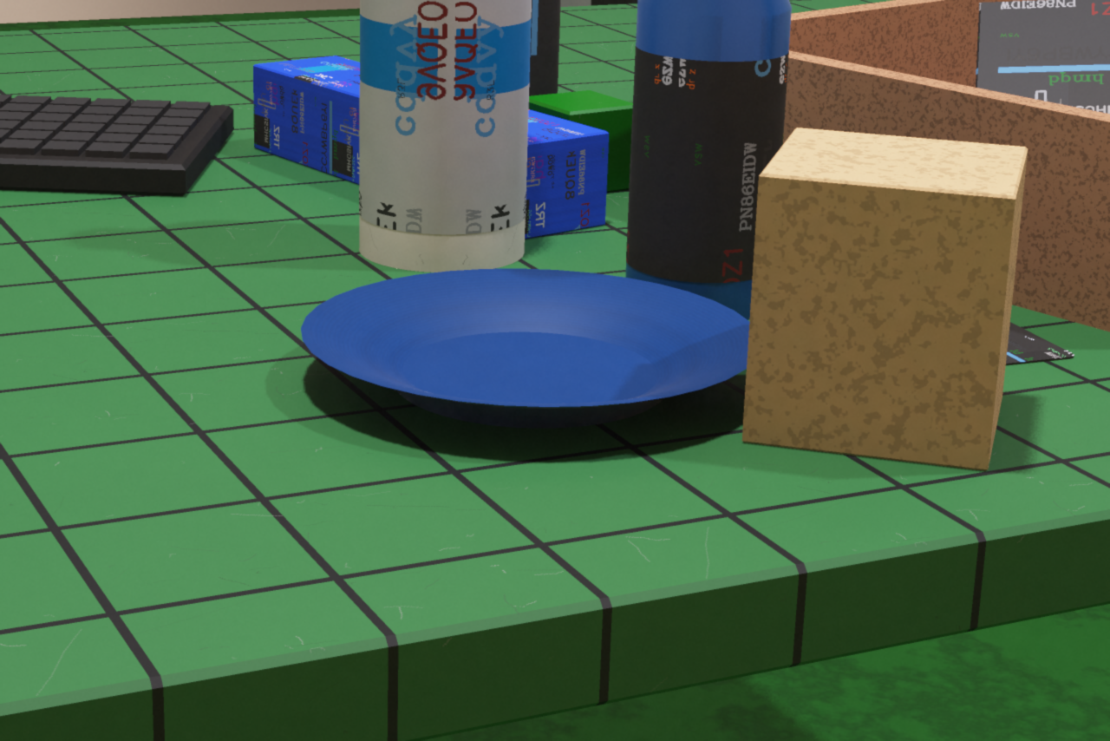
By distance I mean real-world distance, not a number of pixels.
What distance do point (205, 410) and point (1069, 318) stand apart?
1.056ft

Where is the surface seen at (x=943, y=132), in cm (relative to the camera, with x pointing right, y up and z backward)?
(14.6, 9.0, -81.7)

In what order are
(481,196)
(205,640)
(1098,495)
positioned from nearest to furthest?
(205,640)
(1098,495)
(481,196)

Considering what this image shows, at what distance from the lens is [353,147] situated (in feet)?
3.125

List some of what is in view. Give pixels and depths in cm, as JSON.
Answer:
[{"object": "plate", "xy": [529, 344], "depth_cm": 73.1}]

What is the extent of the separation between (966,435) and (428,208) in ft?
0.850

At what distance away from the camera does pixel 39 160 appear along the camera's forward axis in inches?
36.27

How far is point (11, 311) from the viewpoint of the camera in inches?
29.96

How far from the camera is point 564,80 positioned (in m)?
1.206

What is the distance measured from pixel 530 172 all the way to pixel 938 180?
0.268 meters

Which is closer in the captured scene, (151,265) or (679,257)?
(679,257)

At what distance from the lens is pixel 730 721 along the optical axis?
1.891m

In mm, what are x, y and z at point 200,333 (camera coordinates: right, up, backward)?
(-122, 13, -743)

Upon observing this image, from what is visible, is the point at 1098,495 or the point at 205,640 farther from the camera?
the point at 1098,495

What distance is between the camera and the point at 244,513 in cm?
59.1

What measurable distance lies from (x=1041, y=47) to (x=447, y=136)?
0.884 feet

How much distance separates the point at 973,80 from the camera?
1.061 m

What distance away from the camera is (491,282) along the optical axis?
2.497 feet
